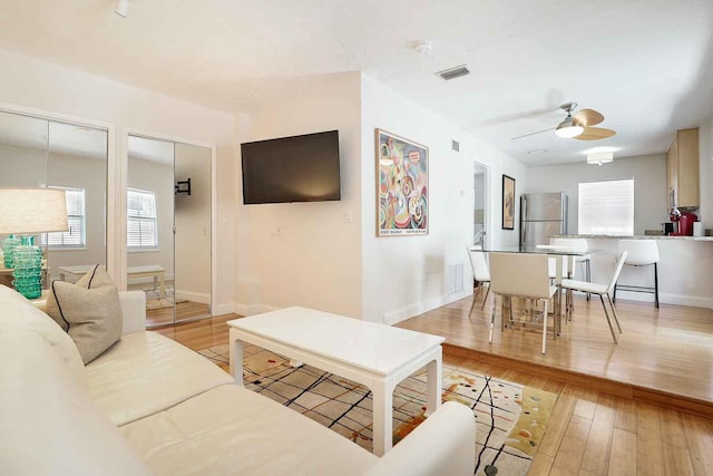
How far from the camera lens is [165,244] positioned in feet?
12.8

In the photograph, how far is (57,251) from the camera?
10.2ft

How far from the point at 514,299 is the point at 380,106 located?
10.0ft

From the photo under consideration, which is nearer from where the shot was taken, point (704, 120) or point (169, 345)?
point (169, 345)

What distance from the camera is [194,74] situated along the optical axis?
10.7ft

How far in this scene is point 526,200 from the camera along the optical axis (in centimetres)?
745

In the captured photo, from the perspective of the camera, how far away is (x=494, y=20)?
2467 millimetres

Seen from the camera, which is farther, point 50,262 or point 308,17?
point 50,262

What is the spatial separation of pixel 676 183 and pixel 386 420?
6068 millimetres

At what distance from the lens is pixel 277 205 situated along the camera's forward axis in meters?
4.06

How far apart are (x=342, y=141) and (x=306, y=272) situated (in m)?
1.39

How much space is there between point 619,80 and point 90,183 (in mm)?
5116

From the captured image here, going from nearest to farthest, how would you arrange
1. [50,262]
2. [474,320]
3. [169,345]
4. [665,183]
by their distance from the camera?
[169,345] < [50,262] < [474,320] < [665,183]

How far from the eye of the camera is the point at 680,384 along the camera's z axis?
2.25 metres

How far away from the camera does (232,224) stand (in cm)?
440

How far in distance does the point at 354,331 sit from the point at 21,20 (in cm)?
310

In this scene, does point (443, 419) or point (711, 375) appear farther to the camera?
point (711, 375)

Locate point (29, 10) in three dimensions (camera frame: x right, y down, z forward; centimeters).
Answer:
(-216, -150, 235)

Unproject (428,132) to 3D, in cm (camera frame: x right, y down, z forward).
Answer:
(87, -127, 430)

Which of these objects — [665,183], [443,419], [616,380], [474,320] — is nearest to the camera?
[443,419]

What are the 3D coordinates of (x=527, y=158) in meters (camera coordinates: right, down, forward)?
(3.41, -1.58, 7.12)

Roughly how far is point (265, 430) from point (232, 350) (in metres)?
1.08

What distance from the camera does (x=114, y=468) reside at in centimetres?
51
